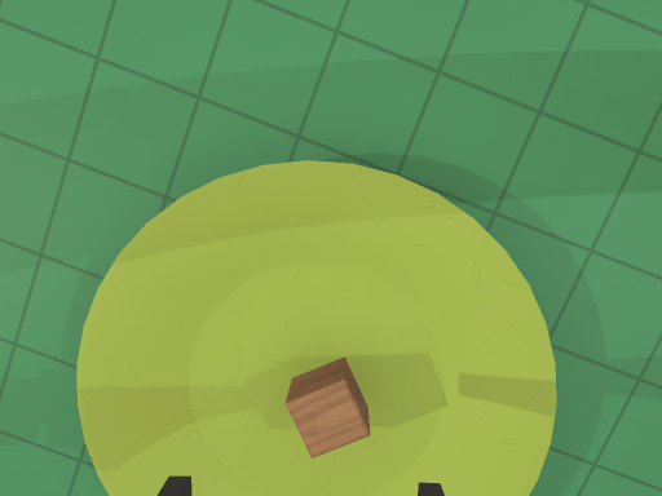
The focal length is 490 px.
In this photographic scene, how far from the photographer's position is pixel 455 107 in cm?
20.9

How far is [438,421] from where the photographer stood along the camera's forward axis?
0.744 ft

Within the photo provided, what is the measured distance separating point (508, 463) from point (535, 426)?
21 millimetres

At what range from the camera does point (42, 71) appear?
212 mm

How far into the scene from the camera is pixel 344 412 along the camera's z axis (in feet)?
0.654

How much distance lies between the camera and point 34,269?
0.742 feet

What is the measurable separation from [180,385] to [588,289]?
191mm

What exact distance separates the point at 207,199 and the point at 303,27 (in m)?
0.083

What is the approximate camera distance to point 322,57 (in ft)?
0.681

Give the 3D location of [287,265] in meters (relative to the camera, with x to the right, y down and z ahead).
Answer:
(-0.019, 0.008, 0.218)

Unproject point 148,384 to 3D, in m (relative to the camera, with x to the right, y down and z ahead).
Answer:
(-0.083, 0.062, 0.222)

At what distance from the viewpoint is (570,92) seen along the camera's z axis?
8.12 inches

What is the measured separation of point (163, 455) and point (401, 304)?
131mm

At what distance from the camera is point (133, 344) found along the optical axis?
216 mm
